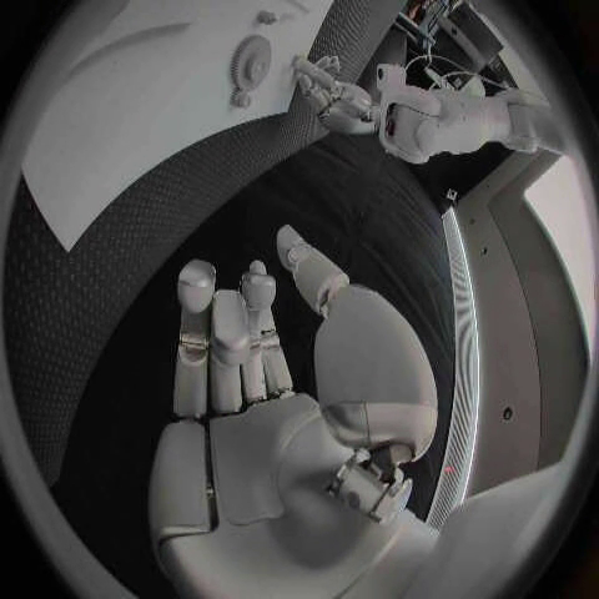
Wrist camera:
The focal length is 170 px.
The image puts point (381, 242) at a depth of 1111 millimeters.
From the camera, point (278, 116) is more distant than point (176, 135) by 141 millimeters.
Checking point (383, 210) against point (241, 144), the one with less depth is point (241, 144).
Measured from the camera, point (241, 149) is 247 millimeters away.
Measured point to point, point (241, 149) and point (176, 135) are 147 millimeters apart.
